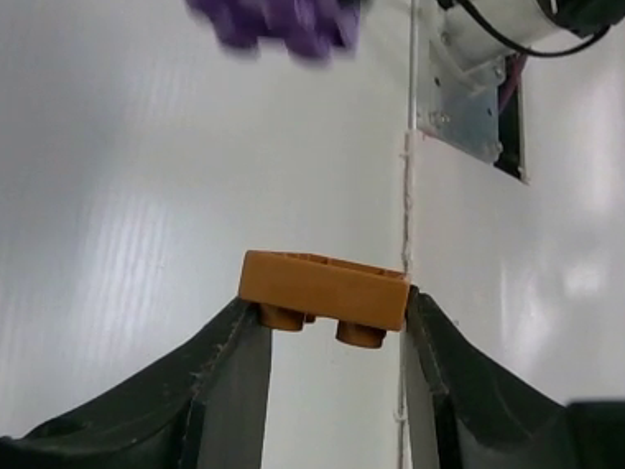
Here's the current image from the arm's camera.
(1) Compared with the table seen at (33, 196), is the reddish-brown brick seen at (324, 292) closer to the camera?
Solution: Yes
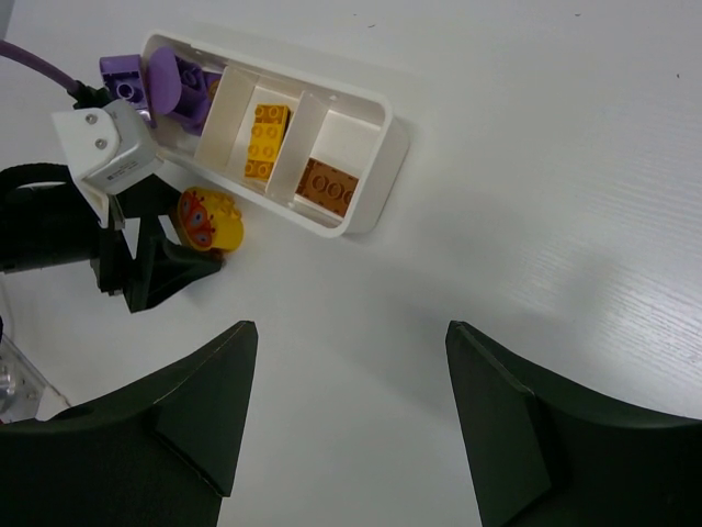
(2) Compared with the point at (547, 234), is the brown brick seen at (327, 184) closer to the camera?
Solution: No
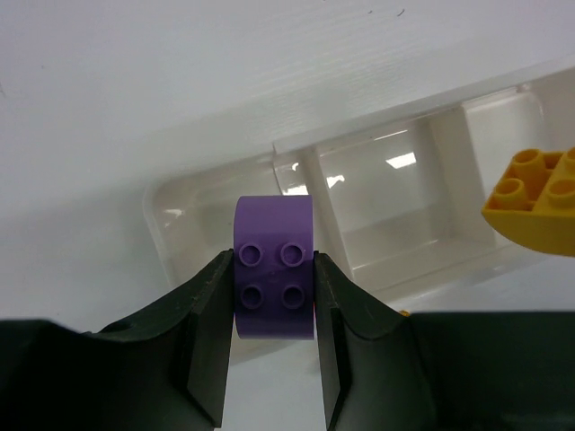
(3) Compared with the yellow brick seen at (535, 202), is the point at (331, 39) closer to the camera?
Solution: No
